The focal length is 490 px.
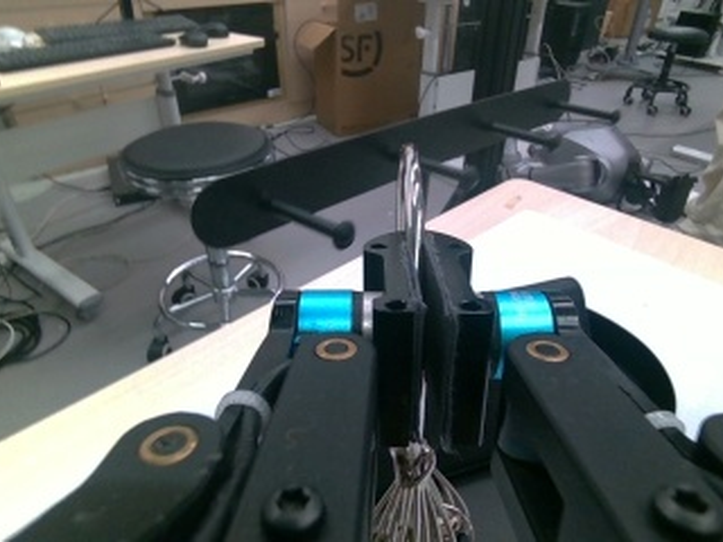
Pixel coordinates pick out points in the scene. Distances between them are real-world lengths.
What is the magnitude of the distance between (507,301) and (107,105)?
5.863 feet

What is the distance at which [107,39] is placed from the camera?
4.277 feet

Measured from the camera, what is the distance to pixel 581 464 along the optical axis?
0.172 feet

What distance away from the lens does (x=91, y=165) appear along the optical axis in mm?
2236

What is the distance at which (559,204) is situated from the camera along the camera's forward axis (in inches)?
23.65

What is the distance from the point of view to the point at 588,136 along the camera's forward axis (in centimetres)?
180.5

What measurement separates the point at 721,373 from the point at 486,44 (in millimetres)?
1064

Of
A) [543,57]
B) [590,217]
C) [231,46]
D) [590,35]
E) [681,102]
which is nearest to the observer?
[590,217]

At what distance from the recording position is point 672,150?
7.893 feet

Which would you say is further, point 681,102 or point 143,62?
point 681,102

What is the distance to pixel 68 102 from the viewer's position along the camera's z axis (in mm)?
1494

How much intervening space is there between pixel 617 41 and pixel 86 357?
173.00 inches

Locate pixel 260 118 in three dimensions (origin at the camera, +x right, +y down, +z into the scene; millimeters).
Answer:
(-544, -827, 2670)

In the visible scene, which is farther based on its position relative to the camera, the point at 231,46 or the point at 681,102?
the point at 681,102

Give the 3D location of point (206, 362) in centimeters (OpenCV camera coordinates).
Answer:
(-11.8, 7.0, 37.7)

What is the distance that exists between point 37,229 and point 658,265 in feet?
6.537

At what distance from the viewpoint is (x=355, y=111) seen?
251.1 cm

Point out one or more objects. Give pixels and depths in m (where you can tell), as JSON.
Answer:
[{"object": "black hook rack", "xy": [344, 170], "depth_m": 0.192}, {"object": "metal key ring", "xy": [412, 197]}]
